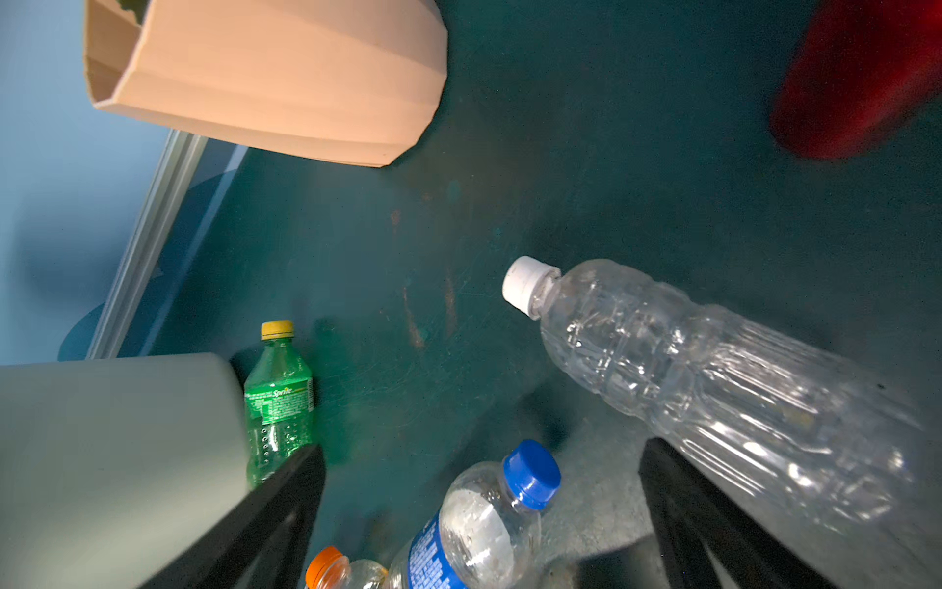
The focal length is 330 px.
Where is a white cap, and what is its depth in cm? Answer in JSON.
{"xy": [528, 271], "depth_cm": 19.2}
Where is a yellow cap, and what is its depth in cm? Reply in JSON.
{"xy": [273, 328], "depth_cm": 34.5}
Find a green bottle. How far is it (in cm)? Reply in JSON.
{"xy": [279, 383], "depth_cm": 32.8}
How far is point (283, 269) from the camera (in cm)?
41.4
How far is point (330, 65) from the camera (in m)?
0.196
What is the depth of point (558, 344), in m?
0.169
